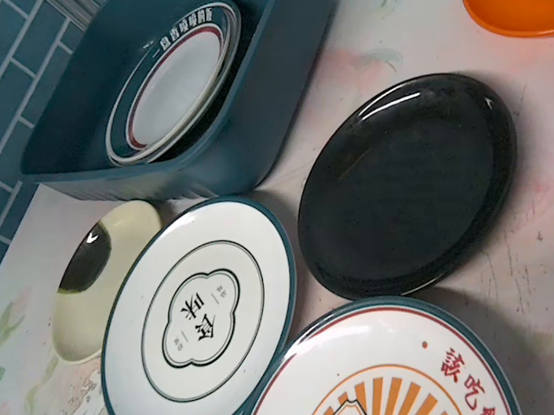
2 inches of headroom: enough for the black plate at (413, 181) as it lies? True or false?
True.
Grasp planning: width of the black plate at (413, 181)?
Approximately 5.9 inches.
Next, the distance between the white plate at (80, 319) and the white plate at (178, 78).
Close to 9.9 inches.
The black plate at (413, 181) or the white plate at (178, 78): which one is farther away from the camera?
The white plate is further away.
